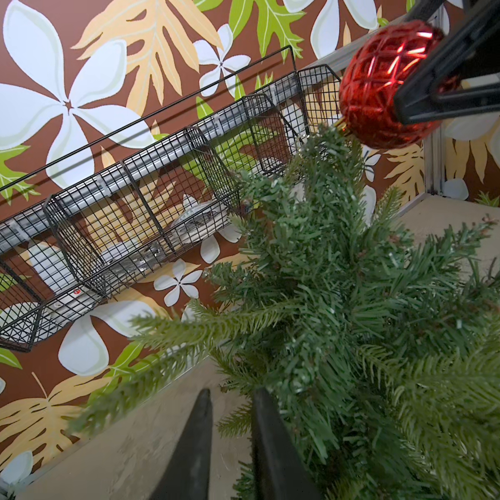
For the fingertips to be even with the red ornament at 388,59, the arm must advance 8.6 centimeters.
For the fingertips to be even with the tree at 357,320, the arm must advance 8.3 centimeters.
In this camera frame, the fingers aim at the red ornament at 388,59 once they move up.
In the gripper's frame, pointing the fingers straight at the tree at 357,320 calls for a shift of 8.3 centimeters right and 3.6 centimeters down.
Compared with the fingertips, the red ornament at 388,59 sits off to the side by 7.1 centimeters right.
